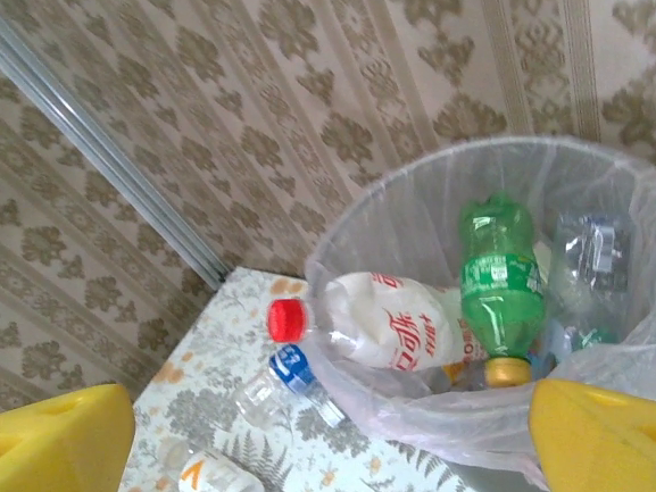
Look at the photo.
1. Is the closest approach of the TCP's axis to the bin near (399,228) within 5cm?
No.
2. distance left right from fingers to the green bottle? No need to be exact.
Right by 13cm.
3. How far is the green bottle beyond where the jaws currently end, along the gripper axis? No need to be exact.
20cm.
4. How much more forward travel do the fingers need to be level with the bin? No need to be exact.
33cm.
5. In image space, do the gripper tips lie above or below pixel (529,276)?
Below.
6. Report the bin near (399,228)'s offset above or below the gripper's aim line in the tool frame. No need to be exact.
Down by 11cm.
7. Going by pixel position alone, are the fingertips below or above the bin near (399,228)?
Below.
